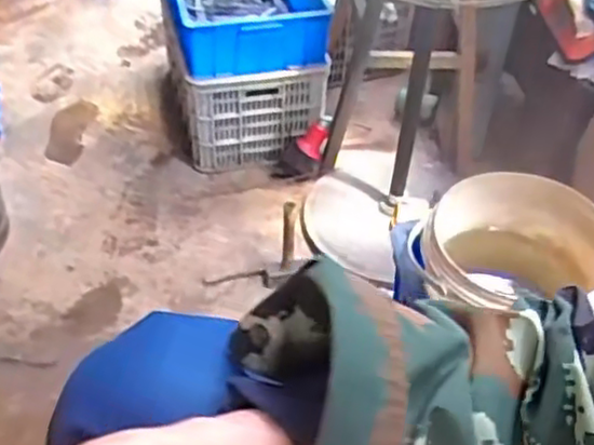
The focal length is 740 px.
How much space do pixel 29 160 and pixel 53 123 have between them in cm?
13.7

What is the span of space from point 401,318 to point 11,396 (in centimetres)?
133.7

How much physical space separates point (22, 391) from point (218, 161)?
88.2 centimetres

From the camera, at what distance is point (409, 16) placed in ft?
7.67

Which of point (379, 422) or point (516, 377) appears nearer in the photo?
point (379, 422)

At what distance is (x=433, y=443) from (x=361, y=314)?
0.07 meters

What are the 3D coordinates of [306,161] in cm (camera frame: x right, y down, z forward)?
(2.7, -16.8, 211.1)

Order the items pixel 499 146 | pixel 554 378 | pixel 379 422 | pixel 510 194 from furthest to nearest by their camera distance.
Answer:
1. pixel 499 146
2. pixel 510 194
3. pixel 554 378
4. pixel 379 422

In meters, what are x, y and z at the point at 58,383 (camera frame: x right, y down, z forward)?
(-0.486, 0.332, 1.497)

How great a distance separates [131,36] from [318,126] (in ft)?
3.57

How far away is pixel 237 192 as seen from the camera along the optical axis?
1994 millimetres

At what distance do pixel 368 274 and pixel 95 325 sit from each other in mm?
650

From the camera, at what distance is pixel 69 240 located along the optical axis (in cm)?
190.6

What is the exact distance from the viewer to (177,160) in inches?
85.83

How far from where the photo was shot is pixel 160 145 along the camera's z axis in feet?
7.29

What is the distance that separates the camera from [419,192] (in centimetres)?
195.5

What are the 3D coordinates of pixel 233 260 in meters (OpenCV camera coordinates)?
(-0.153, 0.097, 1.805)

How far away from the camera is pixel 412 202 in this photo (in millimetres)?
1933

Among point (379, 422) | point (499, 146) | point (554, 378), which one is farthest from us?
point (499, 146)

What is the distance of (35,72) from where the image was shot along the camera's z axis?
8.300 ft

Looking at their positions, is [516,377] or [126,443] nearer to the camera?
[126,443]

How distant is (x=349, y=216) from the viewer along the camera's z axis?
6.227ft
